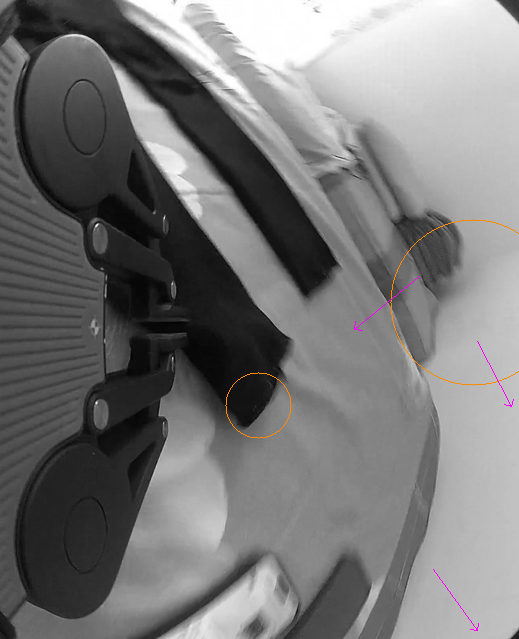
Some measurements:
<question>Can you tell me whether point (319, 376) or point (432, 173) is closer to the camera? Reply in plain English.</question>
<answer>Point (319, 376) is closer to the camera.</answer>
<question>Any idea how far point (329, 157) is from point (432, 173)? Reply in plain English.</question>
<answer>They're about 28.5 inches apart.</answer>
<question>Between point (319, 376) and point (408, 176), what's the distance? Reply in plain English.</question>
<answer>roughly 44.8 inches</answer>
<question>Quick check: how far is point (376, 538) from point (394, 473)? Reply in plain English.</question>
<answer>Best guess: 3.6 inches.</answer>
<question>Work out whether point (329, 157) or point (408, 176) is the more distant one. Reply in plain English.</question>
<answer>Looks like point (408, 176).</answer>
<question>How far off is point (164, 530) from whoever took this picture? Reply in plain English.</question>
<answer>It's roughly 4.7 inches from the lens.</answer>
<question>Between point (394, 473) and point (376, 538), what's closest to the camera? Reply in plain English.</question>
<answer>Point (376, 538) sits closer.</answer>
